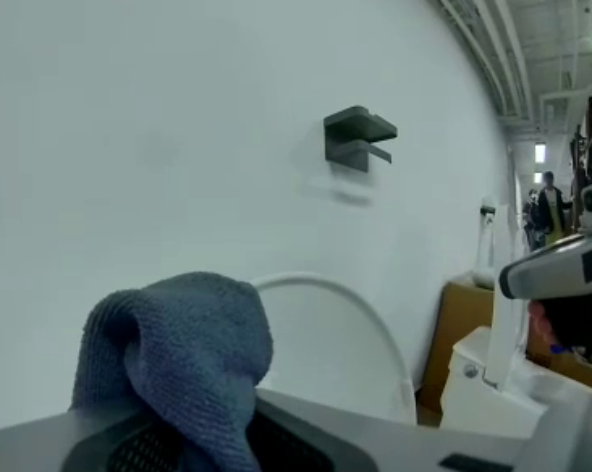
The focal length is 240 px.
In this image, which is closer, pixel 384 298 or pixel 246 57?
pixel 246 57

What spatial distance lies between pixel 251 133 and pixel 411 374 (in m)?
1.203

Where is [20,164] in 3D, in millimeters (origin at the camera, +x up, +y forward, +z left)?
(118, 188, 348)

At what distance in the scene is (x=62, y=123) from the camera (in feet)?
0.743

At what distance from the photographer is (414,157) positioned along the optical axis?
2.932 ft

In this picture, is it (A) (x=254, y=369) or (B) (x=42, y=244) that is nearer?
(A) (x=254, y=369)

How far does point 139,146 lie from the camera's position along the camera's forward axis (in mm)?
306

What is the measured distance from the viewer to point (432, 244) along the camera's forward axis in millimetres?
1027

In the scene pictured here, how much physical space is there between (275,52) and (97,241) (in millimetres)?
516

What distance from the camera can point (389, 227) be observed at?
0.768 m

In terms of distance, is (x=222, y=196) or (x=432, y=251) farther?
(x=432, y=251)

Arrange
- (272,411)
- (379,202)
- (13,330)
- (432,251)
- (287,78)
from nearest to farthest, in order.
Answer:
(272,411) < (13,330) < (287,78) < (379,202) < (432,251)

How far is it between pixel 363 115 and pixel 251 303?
1.712 ft

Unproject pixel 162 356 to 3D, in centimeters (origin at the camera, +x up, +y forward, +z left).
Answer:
(-3.5, 5.8, 3.7)

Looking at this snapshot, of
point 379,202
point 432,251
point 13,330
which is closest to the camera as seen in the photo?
point 13,330

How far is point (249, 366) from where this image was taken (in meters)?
0.086

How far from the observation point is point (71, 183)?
24.0cm

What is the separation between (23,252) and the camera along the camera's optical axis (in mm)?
191

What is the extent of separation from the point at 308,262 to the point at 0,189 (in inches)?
22.14

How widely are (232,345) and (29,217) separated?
1.145ft

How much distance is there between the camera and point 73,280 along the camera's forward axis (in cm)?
24.0

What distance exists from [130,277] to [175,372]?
316 millimetres

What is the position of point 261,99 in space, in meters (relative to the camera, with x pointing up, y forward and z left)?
(0.267, 0.454, 0.054)
